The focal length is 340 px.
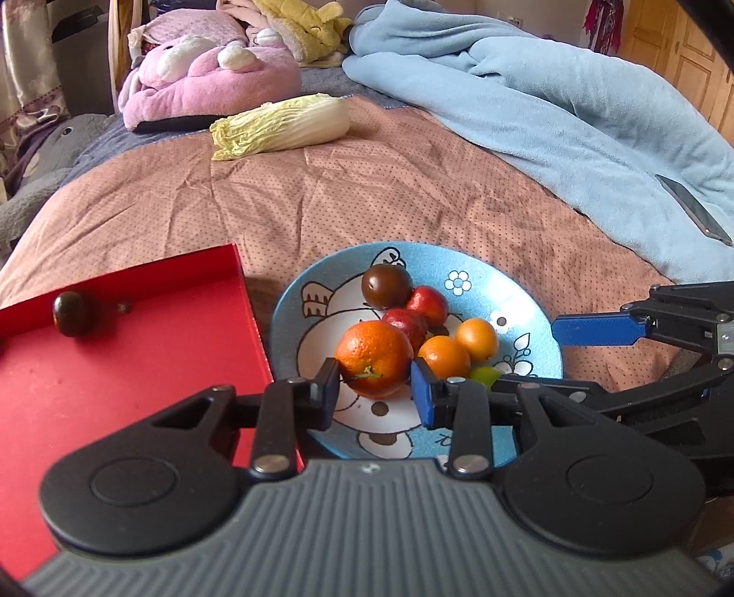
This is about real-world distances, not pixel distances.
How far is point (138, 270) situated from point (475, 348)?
266 mm

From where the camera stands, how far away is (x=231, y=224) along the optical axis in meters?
0.33

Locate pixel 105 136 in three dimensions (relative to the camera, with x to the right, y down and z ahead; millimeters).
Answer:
(-598, -328, 532)

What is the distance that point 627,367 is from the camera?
0.736 feet

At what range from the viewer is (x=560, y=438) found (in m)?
0.06

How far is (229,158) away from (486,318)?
0.40 metres

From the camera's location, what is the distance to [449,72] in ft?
1.74

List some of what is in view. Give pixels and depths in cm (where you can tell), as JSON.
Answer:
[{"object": "phone", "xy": [693, 209]}, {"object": "pink plush toy", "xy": [207, 83], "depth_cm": 46.0}, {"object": "blue cartoon plate", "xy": [528, 317], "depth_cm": 25.1}, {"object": "blue blanket", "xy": [551, 115], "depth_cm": 43.0}, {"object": "dark tomato", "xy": [71, 313]}, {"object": "napa cabbage", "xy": [280, 126], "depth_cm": 43.5}]

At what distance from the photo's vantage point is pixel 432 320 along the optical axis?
0.817 ft

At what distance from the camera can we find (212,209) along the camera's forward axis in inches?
13.55

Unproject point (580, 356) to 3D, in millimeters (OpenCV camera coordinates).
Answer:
(173, 61, 243)

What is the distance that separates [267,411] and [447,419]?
0.06 m

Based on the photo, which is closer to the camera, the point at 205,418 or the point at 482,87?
the point at 205,418

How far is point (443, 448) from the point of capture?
0.619 feet

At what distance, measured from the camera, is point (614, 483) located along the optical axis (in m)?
0.04

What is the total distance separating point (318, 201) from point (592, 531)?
37.1 cm

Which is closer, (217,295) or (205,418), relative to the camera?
(205,418)

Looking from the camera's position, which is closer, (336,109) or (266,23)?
(336,109)
